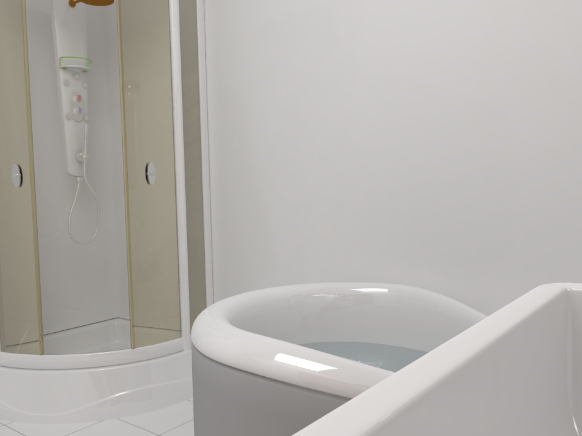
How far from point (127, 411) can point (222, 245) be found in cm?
91

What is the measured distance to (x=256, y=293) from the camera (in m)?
2.10

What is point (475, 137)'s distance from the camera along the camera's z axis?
208 centimetres

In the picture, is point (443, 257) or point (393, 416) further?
point (443, 257)

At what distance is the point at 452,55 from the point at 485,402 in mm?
1874

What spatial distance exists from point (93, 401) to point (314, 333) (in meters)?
1.12

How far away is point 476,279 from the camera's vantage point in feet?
6.91

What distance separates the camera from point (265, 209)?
2.74 m

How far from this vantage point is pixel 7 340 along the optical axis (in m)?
2.60

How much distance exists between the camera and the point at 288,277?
2.68 meters

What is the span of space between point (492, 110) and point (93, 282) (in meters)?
2.48

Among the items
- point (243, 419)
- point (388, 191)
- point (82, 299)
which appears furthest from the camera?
point (82, 299)

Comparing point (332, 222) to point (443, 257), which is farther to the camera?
point (332, 222)

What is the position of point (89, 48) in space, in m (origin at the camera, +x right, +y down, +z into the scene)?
(-1.20, -1.01, 3.34)

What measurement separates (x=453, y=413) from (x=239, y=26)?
2.62 m

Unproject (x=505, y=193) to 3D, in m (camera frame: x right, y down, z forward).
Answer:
(0.78, -0.09, 2.02)

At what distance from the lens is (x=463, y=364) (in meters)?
0.43

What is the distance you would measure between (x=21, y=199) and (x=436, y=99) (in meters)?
1.85

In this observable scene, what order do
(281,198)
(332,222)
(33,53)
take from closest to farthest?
(332,222) → (281,198) → (33,53)

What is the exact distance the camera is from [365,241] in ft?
7.87

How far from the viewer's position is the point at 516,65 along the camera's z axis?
6.47ft

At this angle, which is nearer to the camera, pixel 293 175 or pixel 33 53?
pixel 293 175

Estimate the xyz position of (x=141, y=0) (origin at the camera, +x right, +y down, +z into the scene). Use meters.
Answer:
(-0.68, -1.00, 2.58)
